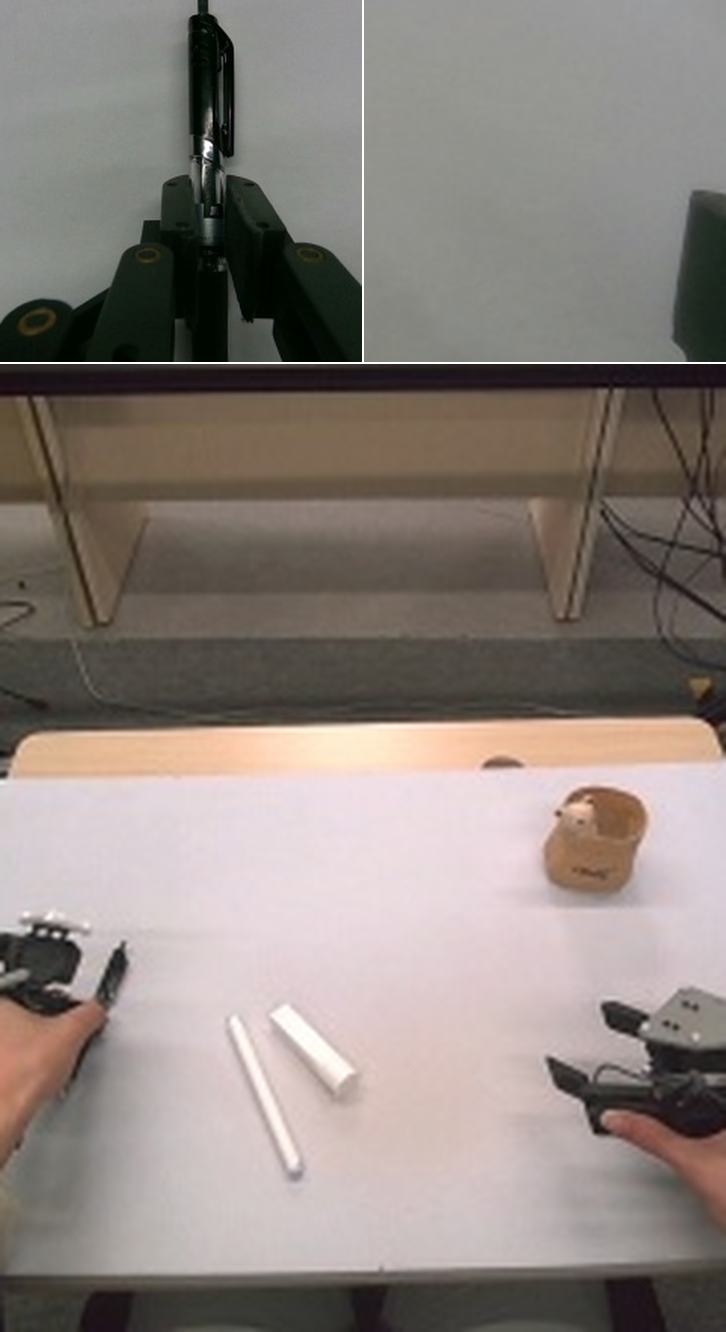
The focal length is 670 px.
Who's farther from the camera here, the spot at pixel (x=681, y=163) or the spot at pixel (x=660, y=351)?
The spot at pixel (x=681, y=163).
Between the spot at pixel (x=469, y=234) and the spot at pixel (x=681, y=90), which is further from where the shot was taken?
The spot at pixel (x=681, y=90).
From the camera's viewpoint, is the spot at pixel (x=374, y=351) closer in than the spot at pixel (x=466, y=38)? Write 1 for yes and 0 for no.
1
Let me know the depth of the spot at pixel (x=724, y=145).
20.6 cm.
